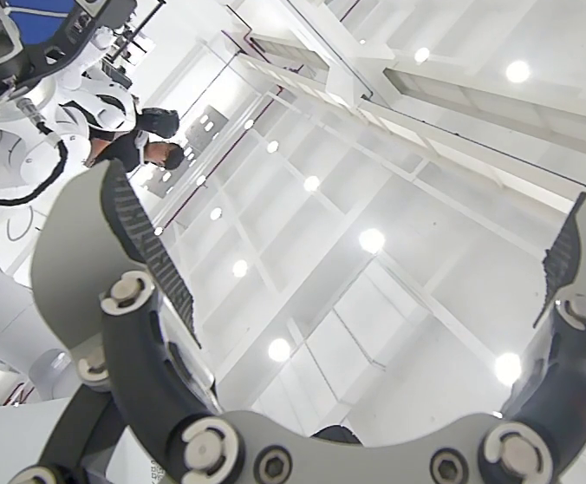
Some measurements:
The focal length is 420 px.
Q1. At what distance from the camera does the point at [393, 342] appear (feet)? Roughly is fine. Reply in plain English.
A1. The point at [393, 342] lies at roughly 16ft from the camera.

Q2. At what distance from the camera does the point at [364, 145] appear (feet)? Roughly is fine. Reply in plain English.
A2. The point at [364, 145] lies at roughly 23ft from the camera.

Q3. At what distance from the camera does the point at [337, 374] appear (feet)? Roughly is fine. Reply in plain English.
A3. The point at [337, 374] lies at roughly 17ft from the camera.

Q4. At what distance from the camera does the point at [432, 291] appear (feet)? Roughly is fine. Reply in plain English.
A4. The point at [432, 291] lies at roughly 16ft from the camera.

